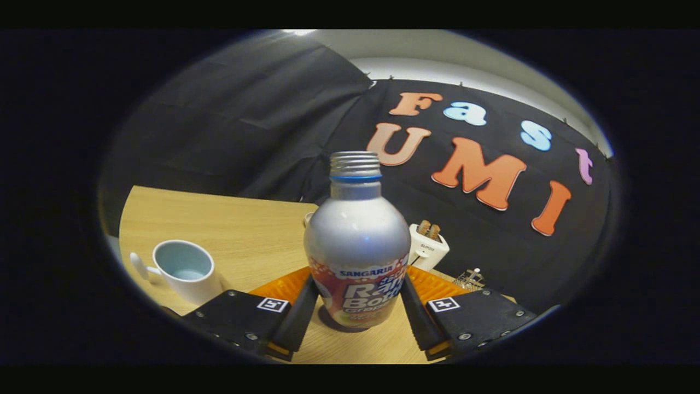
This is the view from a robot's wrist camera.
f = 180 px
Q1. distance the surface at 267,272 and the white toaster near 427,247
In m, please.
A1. Roughly 0.359 metres.

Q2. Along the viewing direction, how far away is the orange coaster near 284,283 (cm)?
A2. It's roughly 10.7 centimetres from the lens.

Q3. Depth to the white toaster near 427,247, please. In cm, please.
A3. The depth is 39.5 centimetres.

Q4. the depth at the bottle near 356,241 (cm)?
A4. Close to 8.4 centimetres.

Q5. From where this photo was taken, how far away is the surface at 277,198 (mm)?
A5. I'd estimate 896 millimetres.

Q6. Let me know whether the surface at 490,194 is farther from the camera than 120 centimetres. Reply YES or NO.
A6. NO

